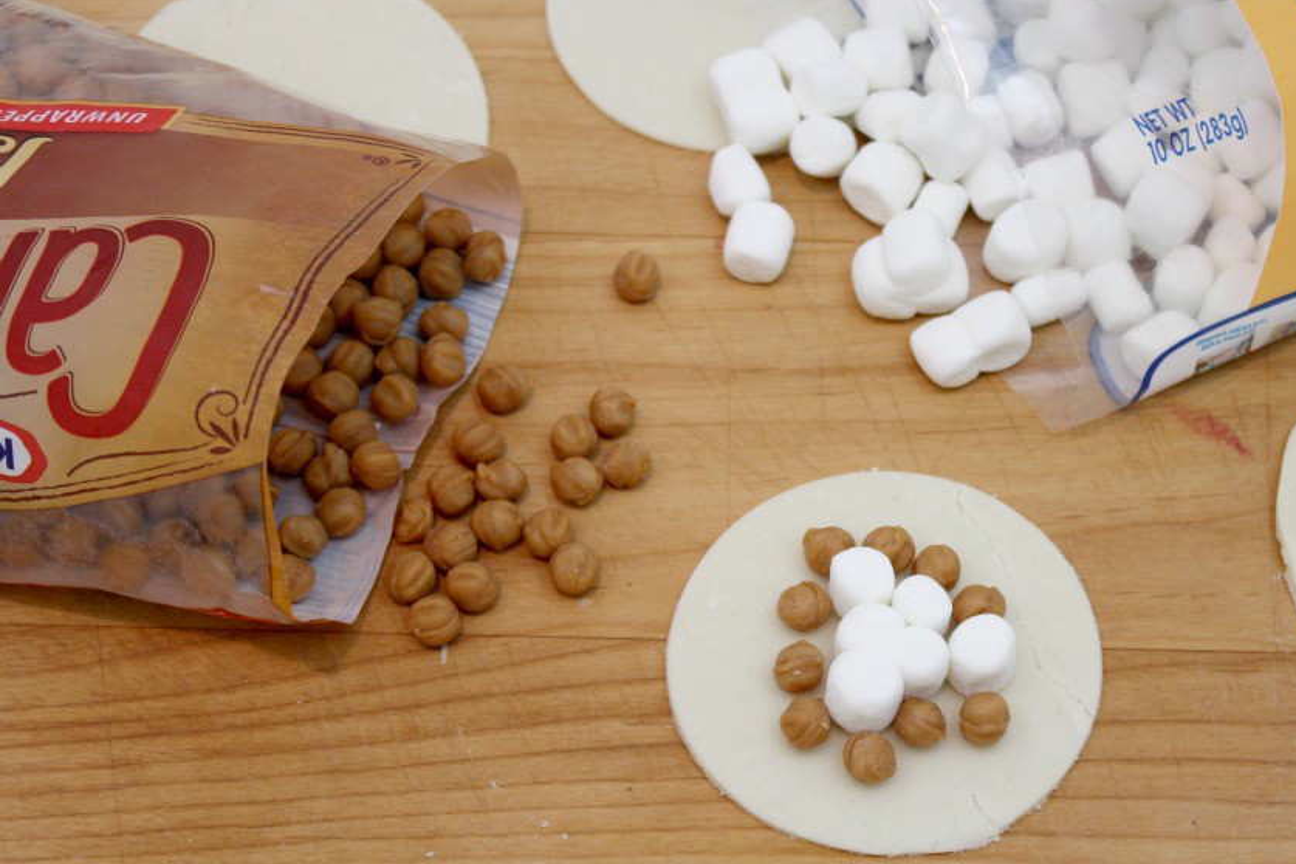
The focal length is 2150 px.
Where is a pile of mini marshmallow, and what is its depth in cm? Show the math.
Position in the image: (903, 643)
Edge pixels: (838, 627), (1014, 669)
Size in the image = √((1014 - 838)² + (669 - 627)²) = 181 px
Actual size ≈ 3.8 cm
Distance = focal length × actual size / size in the image = 2150 × 3.8 / 181 = 45.1 cm
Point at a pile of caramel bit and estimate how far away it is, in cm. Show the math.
Position in the image: (496, 511)
Edge pixels: (403, 604), (629, 394)
Size in the image = √((629 - 403)² + (604 - 394)²) = 309 px
Actual size ≈ 6.9 cm
Distance = focal length × actual size / size in the image = 2150 × 6.9 / 309 = 48.0 cm
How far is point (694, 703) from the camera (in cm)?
46.3
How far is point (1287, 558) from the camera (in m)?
0.48
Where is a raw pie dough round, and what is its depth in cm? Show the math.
Position in the image: (925, 779)
Edge pixels: (668, 658), (1101, 686)
Size in the image = √((1101 - 668)² + (686 - 658)²) = 434 px
Actual size ≈ 9.4 cm
Distance = focal length × actual size / size in the image = 2150 × 9.4 / 434 = 46.6 cm
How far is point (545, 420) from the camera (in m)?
0.50
